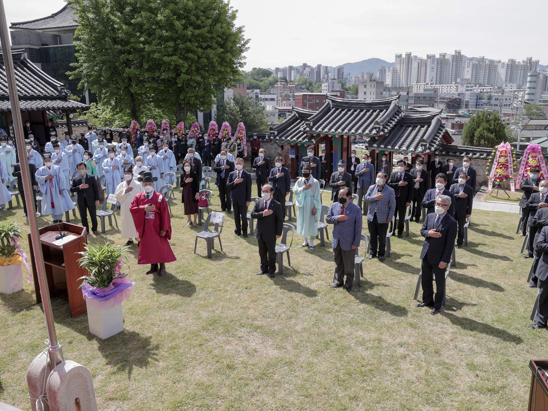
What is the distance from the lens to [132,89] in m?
24.3

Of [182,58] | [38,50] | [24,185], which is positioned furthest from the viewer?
[38,50]

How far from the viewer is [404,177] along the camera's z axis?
11.5 metres

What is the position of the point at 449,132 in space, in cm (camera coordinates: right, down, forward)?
(877, -366, 1996)

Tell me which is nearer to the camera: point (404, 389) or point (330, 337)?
point (404, 389)

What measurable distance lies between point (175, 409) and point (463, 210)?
868cm

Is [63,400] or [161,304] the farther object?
[161,304]

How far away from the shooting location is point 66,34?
43.7m

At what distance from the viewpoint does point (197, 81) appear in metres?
24.8

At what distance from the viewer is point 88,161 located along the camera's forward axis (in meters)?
15.2

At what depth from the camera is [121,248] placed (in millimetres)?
7226

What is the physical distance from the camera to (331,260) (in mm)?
9924

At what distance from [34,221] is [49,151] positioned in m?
15.9

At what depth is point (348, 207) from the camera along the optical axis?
792cm

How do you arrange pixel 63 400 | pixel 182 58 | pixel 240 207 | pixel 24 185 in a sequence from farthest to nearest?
1. pixel 182 58
2. pixel 240 207
3. pixel 63 400
4. pixel 24 185

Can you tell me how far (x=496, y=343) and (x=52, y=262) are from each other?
306 inches

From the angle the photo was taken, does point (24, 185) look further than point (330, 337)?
No

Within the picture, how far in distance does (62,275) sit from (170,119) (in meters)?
26.5

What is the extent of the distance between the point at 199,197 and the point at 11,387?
7.63 m

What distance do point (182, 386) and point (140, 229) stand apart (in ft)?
13.0

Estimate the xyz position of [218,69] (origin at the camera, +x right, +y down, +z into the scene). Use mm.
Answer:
(-3381, -8242, 24640)

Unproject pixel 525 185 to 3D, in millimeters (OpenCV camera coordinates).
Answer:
(6748, -546, 10637)

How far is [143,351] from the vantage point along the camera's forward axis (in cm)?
623
